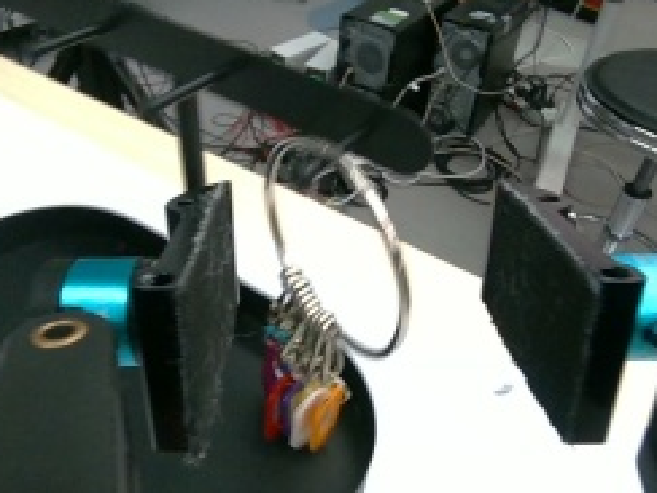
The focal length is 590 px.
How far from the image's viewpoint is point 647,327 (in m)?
0.09

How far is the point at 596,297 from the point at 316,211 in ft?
1.31

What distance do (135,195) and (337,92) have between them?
0.958 ft

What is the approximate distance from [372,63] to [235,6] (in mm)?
1070

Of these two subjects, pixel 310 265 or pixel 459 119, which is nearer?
pixel 310 265

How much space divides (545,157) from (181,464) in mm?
1501

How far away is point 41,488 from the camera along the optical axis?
50mm

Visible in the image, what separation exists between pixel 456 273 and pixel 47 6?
0.983ft

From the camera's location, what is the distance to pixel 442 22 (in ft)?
5.13

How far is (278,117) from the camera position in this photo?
0.751 feet

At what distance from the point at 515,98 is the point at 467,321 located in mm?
1642

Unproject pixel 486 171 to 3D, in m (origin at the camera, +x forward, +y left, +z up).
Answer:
(1.644, -0.437, 0.209)

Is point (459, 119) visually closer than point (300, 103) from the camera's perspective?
No

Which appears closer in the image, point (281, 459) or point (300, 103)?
point (300, 103)

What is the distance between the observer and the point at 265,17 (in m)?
2.26

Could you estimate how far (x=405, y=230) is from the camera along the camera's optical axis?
1.47 m

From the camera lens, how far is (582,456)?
0.32 m

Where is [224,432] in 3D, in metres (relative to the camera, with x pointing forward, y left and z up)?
(0.312, 0.056, -0.100)

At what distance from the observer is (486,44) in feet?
5.01

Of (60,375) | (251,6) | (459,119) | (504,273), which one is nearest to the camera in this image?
(60,375)

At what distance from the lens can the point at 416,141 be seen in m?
0.20

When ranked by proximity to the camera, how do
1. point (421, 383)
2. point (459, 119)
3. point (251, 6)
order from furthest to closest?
1. point (251, 6)
2. point (459, 119)
3. point (421, 383)

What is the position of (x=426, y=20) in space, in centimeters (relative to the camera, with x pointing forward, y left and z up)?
(152.2, -25.2, 58.1)
